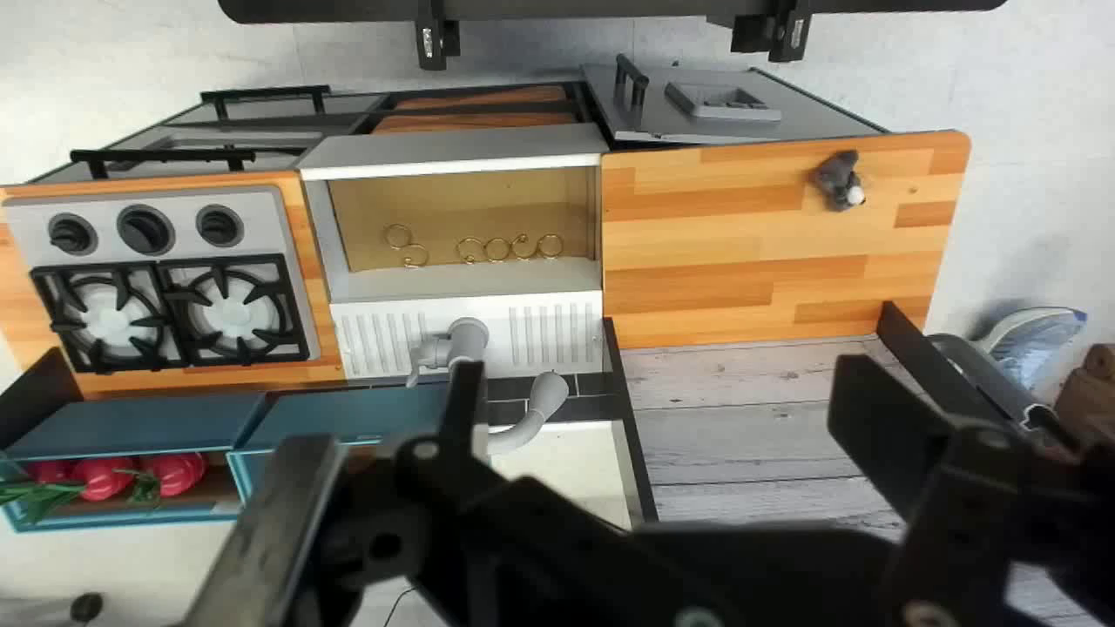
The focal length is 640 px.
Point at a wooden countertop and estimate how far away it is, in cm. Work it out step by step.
Pixel: (696, 225)
Edge pixels: (602, 252), (949, 230)
Size in pixels = √((949 - 602)² + (252 - 230)²) = 348 px
Actual size ≈ 42.6 cm
Depth = focal length · actual size / size in pixels = 640 · 42.6 / 348 = 78.3 cm
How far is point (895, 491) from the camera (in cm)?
13.7
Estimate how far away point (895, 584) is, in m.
0.077
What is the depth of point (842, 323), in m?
0.844
